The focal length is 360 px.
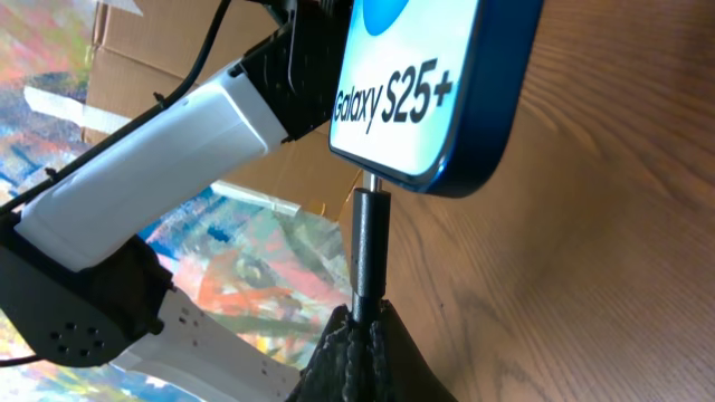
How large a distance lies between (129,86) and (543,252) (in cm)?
86.0

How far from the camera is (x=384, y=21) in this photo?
0.247 feet

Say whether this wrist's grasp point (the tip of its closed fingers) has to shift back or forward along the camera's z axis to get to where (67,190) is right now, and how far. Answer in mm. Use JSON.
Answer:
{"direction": "forward", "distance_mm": 129}

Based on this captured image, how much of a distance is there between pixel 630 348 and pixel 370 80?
30.6 centimetres

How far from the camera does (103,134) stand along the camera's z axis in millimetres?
828

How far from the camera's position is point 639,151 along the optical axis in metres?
0.303

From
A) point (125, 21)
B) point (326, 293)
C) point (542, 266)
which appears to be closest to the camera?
point (542, 266)

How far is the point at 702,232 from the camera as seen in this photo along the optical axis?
0.248 metres

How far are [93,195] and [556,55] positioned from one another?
48.0 cm

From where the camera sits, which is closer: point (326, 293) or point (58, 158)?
point (58, 158)

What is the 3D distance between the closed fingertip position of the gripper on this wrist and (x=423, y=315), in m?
0.436

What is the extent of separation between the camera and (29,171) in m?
0.846

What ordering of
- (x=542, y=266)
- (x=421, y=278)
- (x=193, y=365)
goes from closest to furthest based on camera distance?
1. (x=193, y=365)
2. (x=542, y=266)
3. (x=421, y=278)

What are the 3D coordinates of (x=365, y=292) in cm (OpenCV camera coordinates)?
(0.3, 2.1, 8.2)

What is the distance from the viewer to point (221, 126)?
0.224m

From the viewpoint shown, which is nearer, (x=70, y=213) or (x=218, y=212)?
(x=70, y=213)

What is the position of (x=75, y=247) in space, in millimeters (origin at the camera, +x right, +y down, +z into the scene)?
(-182, 31, 235)

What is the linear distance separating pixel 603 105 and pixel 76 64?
0.942 m

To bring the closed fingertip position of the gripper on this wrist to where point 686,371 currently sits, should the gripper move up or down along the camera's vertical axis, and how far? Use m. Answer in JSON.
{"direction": "down", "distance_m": 0.077}

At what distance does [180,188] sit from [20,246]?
0.099 metres

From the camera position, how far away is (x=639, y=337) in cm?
26.2

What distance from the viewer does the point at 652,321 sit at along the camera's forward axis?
0.258m

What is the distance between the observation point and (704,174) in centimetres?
25.8

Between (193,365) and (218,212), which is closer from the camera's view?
(193,365)

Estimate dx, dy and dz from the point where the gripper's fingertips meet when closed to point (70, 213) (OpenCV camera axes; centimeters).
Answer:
(-17.8, -2.6, 13.2)

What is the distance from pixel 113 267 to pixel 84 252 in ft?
0.103

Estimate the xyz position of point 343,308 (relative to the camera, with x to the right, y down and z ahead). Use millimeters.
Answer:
(-3, 28, 92)
